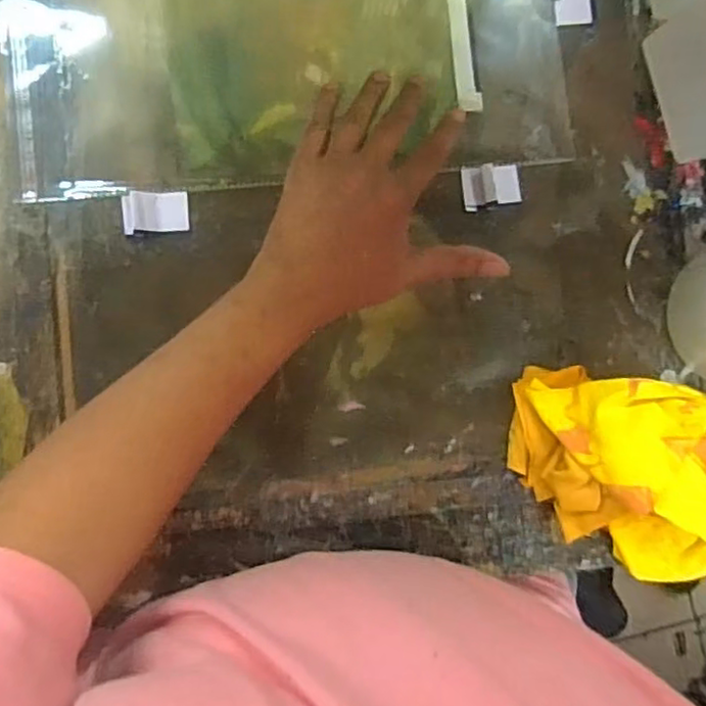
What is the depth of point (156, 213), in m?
0.442
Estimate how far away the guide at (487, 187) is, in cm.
46.1
